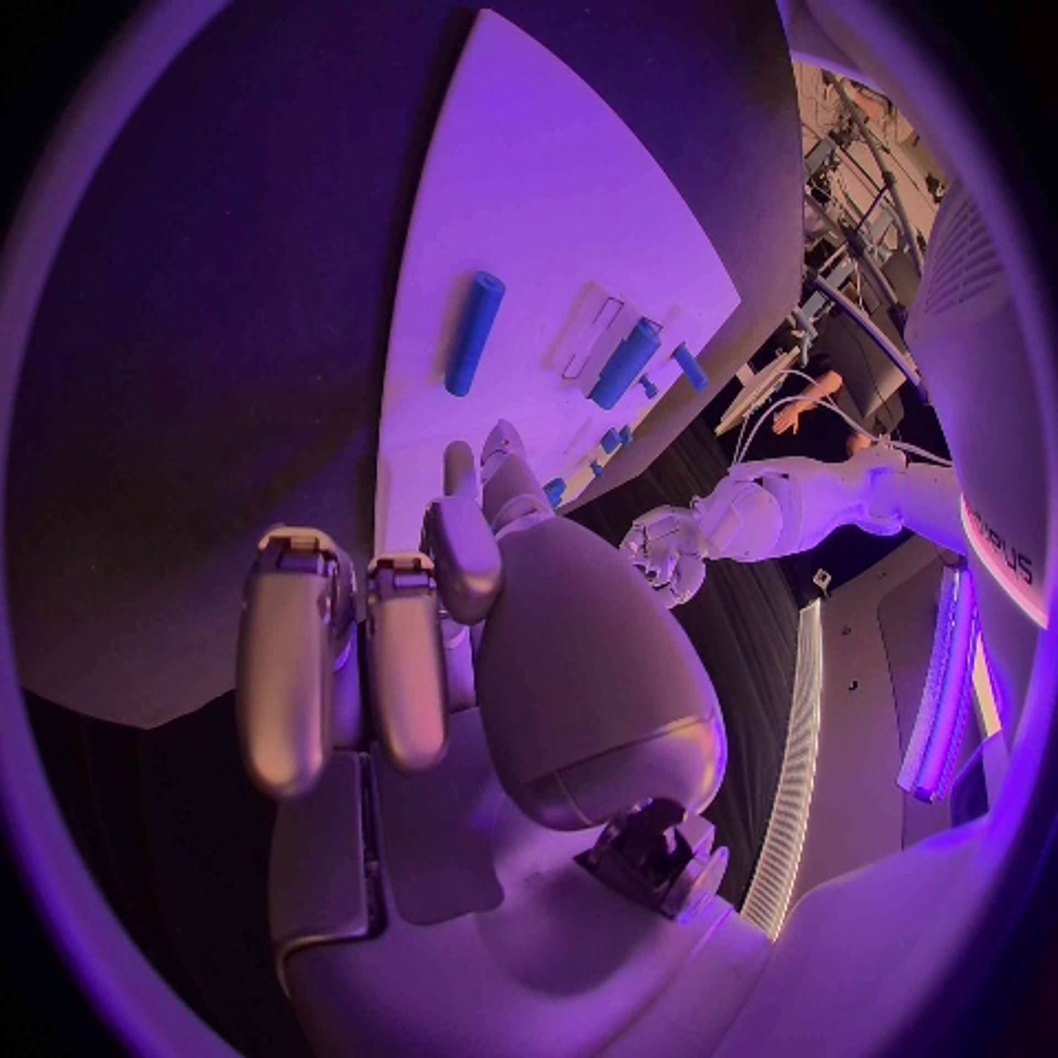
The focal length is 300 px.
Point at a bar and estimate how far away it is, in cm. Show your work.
Position in the image: (474, 329)
Endpoints: (453, 392), (492, 275)
Size in pixels = sqrt((492 - 453)^2 + (392 - 275)^2) = 123 px
Real size ≈ 4.9 cm
Distance = focal length * real size / size in pixels = 300 * 4.9 / 123 = 12.0 cm
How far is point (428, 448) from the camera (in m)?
0.187
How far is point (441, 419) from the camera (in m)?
0.174
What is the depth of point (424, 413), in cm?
15.9
